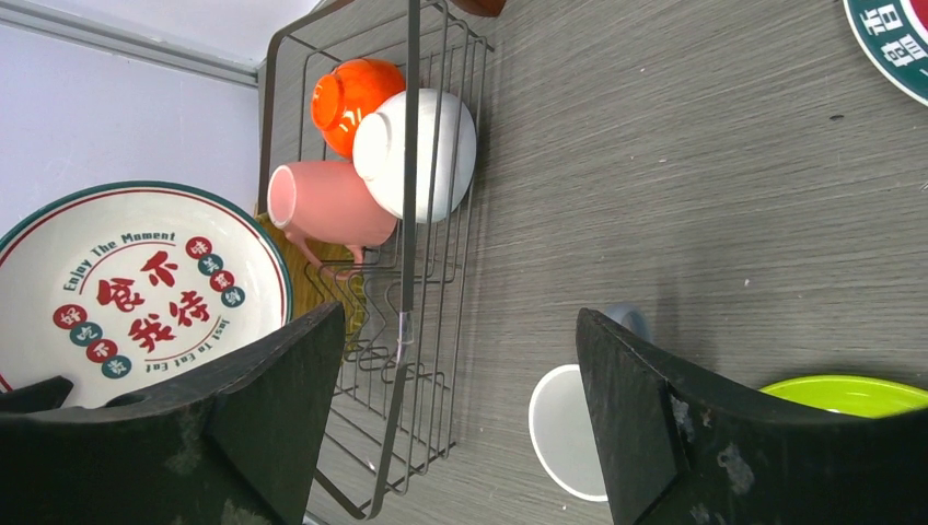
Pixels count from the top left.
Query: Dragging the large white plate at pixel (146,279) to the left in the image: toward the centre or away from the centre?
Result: Away from the centre.
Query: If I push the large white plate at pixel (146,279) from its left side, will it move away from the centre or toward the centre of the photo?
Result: Toward the centre.
